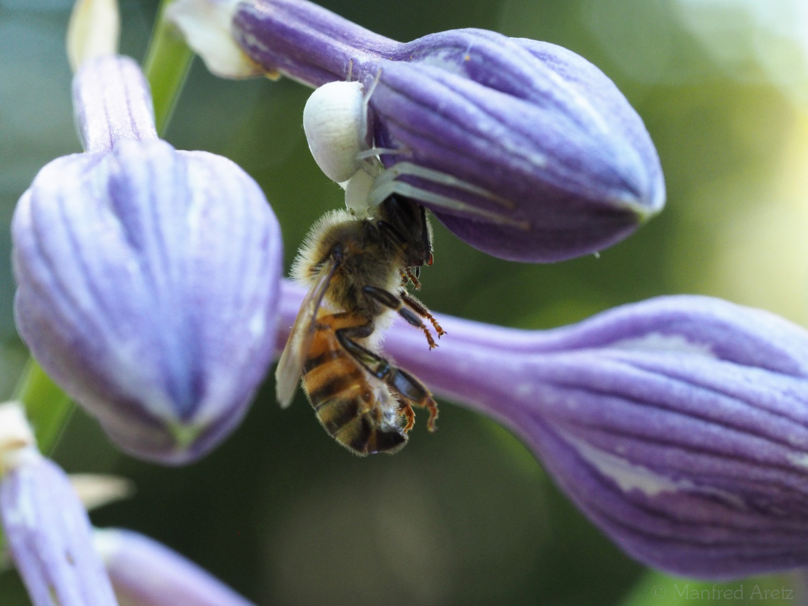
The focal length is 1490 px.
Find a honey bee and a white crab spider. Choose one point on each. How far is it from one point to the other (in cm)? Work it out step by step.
Honey bee: at (355, 326), depth ~ 8.2 cm
White crab spider: at (364, 163), depth ~ 7.3 cm
Gap in the image plane ~ 0.8 cm
Depth gap = 8.2 - 7.3 = 0.9 cm
Distance = sqrt(gap in the image plane**2 + depth gap**2) = sqrt(0.8**2 + 0.9**2) = 1.2 cm
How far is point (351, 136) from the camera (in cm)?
7.2
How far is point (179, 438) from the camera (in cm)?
6.0
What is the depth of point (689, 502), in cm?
7.5
